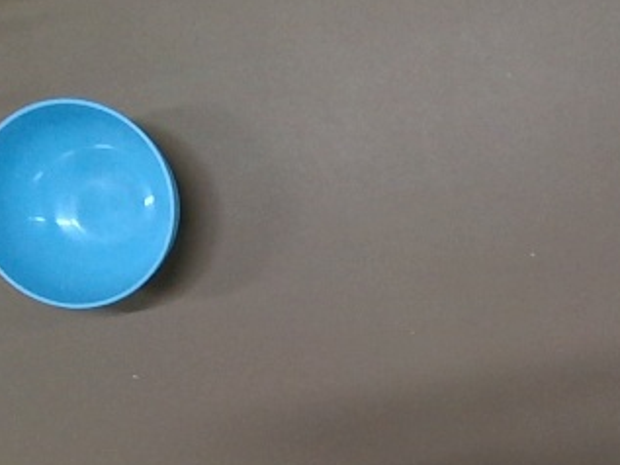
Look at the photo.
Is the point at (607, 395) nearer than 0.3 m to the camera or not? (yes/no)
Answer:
No.
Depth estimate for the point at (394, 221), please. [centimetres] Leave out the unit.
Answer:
53.9
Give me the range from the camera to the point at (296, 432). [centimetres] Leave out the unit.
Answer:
55.5
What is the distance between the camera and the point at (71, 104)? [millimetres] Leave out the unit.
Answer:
523
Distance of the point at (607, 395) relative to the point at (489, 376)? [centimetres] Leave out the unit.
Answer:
8.7
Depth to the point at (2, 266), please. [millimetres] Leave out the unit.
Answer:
530
